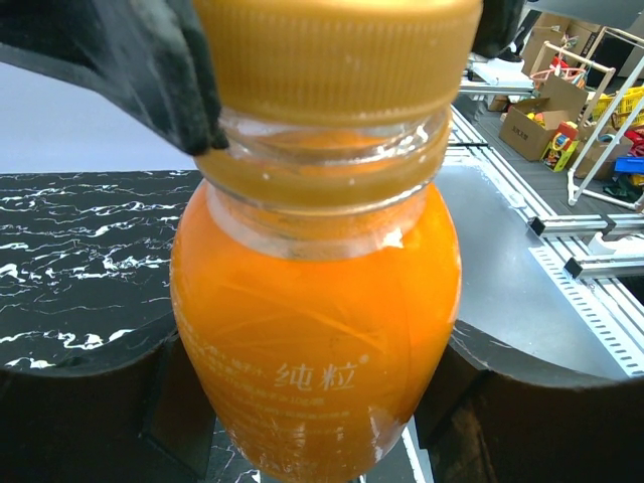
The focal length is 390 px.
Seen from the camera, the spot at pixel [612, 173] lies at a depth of 2494 millimetres.
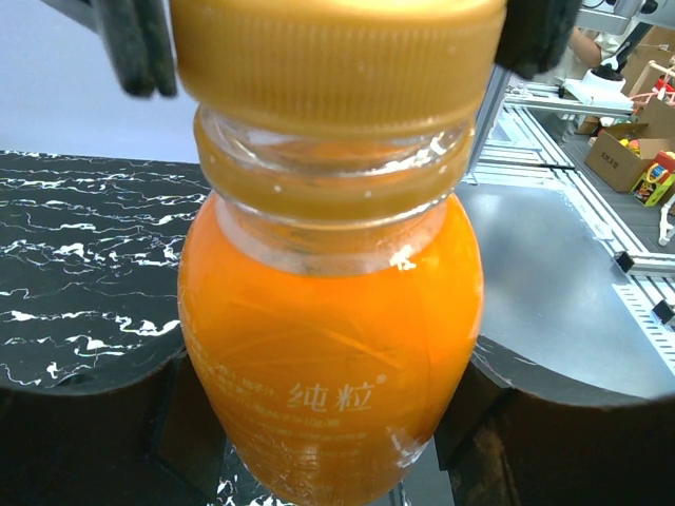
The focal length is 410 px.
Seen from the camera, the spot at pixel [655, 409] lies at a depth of 45 millimetres.
